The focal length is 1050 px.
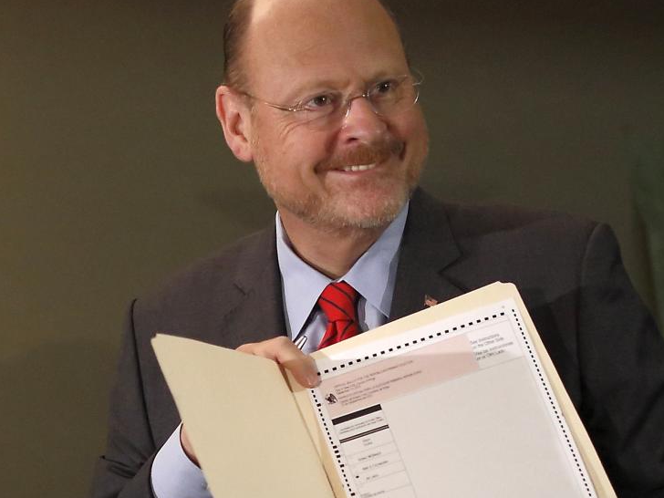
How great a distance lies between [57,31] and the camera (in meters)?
2.50

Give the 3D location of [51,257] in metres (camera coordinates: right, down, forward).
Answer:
(-0.66, 0.02, 2.50)

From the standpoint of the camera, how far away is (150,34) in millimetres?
2561

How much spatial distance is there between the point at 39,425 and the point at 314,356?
1.44 metres

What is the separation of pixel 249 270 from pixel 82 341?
3.05 feet

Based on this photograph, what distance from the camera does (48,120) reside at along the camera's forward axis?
8.21ft

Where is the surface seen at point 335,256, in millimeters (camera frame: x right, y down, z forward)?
(5, 12, 1651)

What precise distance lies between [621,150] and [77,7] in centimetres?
144

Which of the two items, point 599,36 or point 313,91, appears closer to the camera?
point 313,91

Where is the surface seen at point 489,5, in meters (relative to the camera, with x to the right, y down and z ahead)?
(0.41, -0.64, 2.74)

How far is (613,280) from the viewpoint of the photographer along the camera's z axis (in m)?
1.54

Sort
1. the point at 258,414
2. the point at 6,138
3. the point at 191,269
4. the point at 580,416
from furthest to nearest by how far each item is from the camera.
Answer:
the point at 6,138
the point at 191,269
the point at 580,416
the point at 258,414

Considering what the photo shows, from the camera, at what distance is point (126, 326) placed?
5.93ft

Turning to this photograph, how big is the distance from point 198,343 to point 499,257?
2.05 feet

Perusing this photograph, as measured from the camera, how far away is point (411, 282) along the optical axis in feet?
5.22

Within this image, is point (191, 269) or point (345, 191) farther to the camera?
point (191, 269)

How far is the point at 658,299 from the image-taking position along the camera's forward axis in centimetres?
278

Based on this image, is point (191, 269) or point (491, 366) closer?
point (491, 366)

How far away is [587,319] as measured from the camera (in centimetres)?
151

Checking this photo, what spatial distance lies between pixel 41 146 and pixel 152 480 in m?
1.26

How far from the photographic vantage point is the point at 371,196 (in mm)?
1523

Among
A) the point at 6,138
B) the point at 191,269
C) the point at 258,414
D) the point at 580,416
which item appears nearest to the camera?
the point at 258,414

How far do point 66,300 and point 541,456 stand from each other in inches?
61.7
